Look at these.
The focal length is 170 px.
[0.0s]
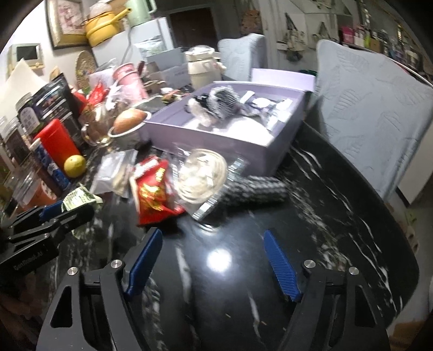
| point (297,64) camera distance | 148.1 centimeters |
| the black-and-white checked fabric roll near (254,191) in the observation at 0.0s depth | 16.7 centimeters |
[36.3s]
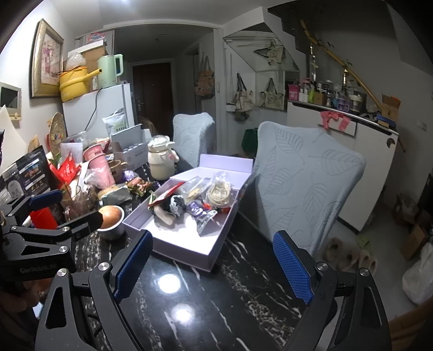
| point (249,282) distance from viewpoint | 27.7 centimeters |
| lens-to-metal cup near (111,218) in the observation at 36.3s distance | 34.0 centimeters |
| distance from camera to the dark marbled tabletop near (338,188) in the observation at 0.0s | 17.1 centimeters |
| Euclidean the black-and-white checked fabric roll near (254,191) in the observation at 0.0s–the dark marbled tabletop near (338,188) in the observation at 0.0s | 11.8 centimeters |
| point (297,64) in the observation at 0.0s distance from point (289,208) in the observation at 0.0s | 223.1 centimeters |
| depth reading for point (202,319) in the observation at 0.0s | 11.0 centimeters |
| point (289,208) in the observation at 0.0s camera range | 17.0 centimeters |
